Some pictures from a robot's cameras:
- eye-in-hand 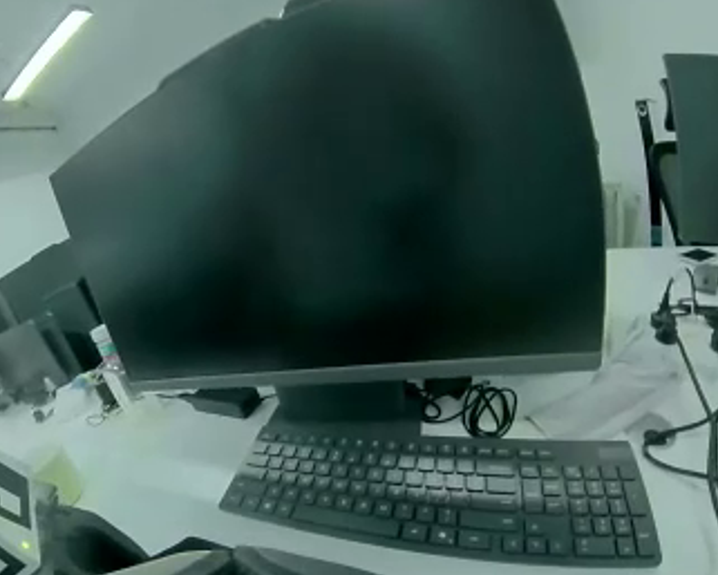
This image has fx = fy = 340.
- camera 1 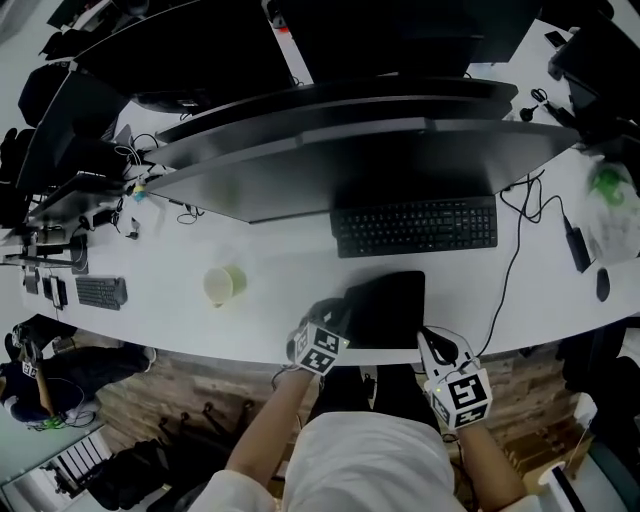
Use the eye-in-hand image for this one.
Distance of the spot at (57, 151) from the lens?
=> Maybe 320.1 cm.
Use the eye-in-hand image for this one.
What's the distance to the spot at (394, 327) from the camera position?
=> Its depth is about 30.5 cm.
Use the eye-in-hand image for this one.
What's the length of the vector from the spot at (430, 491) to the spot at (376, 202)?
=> Best guess: 25.6 cm.
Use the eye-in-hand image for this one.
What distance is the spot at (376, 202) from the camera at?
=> I'd estimate 28.3 cm.
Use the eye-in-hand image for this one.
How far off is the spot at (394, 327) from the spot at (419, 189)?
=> That's roughly 11.4 cm.
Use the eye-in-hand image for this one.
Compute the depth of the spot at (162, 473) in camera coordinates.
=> About 37.1 cm from the camera.
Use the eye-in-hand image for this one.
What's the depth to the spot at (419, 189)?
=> Around 27.6 cm.
